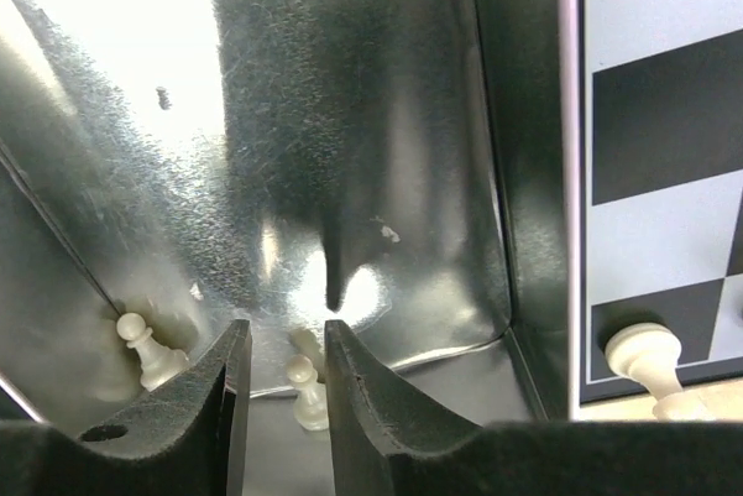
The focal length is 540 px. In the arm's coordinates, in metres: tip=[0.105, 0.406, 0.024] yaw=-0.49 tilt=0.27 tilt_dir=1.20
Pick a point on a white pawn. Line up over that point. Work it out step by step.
White pawn: pixel (310, 405)
Spot straight below the gripper: (288, 304)
Offset right in the picture ≈ 0.008 m
Offset up in the picture ≈ -0.028 m
Picture right, in the arm's axes = (cos(yaw), sin(yaw)) = (cos(-0.49), sin(-0.49)) = (0.882, -0.471)
Picture up, in the arm's axes = (-sin(yaw), cos(yaw)) = (0.471, 0.882)
Move = offset right × picture right + offset up × picture up = 0.008 × (0.882, -0.471) + (-0.028) × (0.471, 0.882) = (-0.006, -0.028) m
New position = tip + move = (0.105, 0.406) + (-0.006, -0.028) = (0.099, 0.378) m
Distance to move = √((-0.006)² + (-0.028)²) = 0.029 m
Lined up before the move (within 0.02 m)? 0.029 ≥ 0.02, so no
